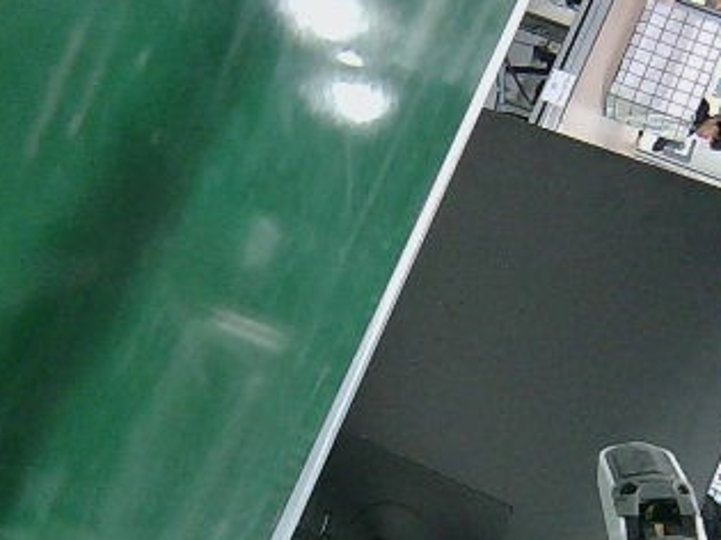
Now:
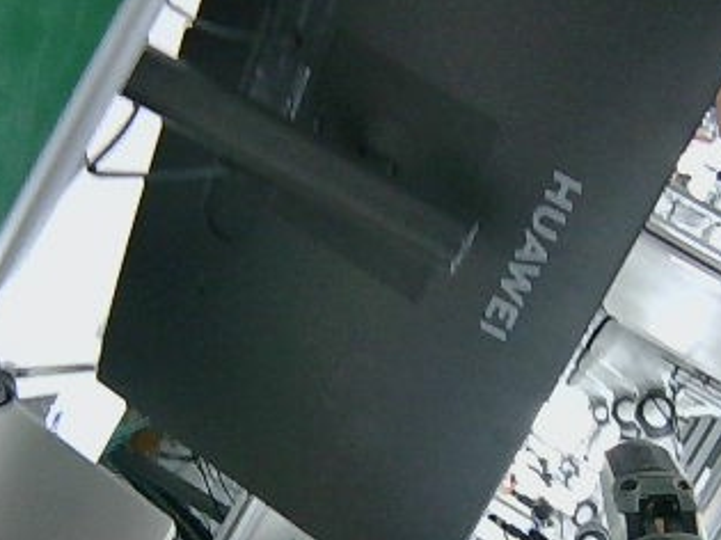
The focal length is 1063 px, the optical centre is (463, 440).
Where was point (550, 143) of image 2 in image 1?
[566, 517]
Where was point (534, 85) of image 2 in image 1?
[543, 465]
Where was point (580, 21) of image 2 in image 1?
[580, 404]
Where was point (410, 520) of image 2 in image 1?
out of view
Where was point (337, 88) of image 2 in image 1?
[344, 479]
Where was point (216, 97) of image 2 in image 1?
hidden
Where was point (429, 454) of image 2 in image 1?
out of view
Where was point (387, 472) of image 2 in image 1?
out of view
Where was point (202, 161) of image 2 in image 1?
out of view
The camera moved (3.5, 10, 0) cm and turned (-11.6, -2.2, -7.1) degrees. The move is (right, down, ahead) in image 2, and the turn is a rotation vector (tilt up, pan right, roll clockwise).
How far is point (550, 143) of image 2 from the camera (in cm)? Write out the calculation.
Same point in image 1: (566, 517)
Lens distortion: small
Corrected for the turn = (566, 517) rotated by (11.6, 2.2, 7.1) degrees = (611, 316)
Parallax in y = 316 - 143 = 173 px
Pixels from centre = 316 - 440 = -124 px
Depth = (focal length · move down - pixels from centre · move ahead) / parallax = (1063 · 10 - (-124) · 0) / 173 = (10630 - 0) / 173 = 10630 / 173 = 61.4 cm
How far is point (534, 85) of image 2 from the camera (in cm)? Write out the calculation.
Same point in image 1: (543, 465)
Lens distortion: small
Corrected for the turn = (543, 465) rotated by (11.6, 2.2, 7.1) degrees = (595, 261)
Parallax in y = 261 - 85 = 176 px
Pixels from centre = 261 - 440 = -179 px
Depth = (focal length · move down - pixels from centre · move ahead) / parallax = (1063 · 10 - (-179) · 0) / 176 = (10630 - 0) / 176 = 10630 / 176 = 60.4 cm
